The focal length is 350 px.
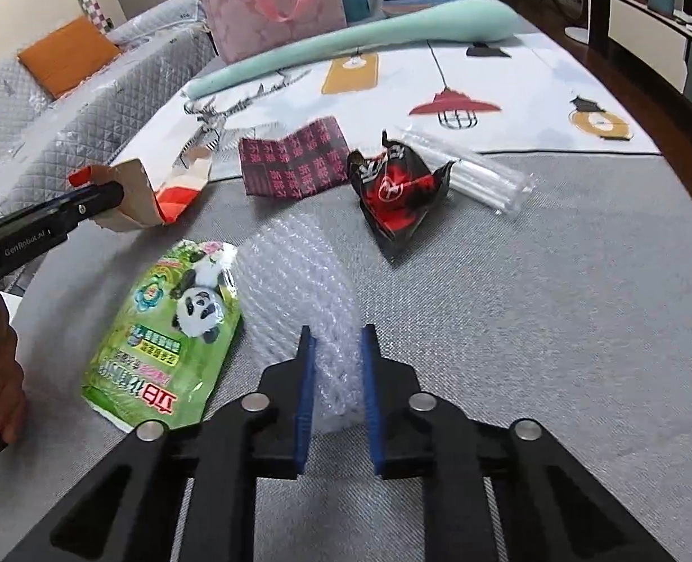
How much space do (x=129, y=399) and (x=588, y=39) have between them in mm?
2345

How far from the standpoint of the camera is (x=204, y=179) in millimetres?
260

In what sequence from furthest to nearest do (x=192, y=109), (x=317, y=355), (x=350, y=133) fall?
1. (x=192, y=109)
2. (x=350, y=133)
3. (x=317, y=355)

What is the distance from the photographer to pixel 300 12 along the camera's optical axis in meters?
0.349

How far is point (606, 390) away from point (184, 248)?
0.239 m

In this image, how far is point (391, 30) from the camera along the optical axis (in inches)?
13.70

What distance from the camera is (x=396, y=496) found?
0.373 feet

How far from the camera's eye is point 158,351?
0.540ft

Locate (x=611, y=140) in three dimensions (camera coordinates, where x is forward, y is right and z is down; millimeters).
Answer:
(199, 215, -106)

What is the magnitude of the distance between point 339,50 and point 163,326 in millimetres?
387

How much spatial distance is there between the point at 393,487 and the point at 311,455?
1.40 inches

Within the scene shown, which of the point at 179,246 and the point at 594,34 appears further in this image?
the point at 594,34

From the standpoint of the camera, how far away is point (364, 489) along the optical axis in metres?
0.118

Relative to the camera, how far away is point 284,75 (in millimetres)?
376

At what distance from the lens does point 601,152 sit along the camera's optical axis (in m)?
0.193

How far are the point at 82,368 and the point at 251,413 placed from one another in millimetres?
186

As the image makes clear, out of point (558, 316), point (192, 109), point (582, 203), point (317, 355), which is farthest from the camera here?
point (192, 109)

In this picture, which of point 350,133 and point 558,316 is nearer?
point 558,316

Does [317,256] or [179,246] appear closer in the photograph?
[317,256]

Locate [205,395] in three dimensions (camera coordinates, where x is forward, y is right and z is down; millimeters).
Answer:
(150, -67, 56)

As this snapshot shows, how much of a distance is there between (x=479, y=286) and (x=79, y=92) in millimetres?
1574

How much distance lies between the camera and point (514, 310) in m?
0.148

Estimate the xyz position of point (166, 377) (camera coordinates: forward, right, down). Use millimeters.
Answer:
(155, -91, 51)
